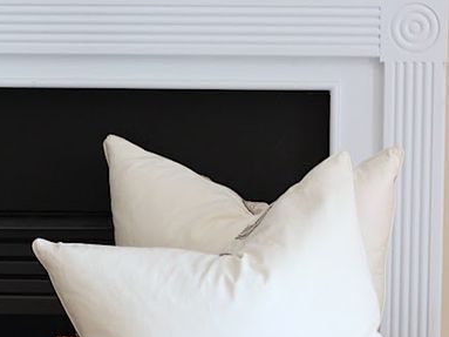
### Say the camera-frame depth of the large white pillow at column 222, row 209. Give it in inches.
Somewhere near 110.8 in.

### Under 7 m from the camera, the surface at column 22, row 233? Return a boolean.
True

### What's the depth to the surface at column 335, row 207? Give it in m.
Around 2.584 m.

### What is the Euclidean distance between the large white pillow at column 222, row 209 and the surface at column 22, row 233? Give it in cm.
About 39.9 cm, straight-line.

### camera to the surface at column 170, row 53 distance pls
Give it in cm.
Approximately 297.5 cm.

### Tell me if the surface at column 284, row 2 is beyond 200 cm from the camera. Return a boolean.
True

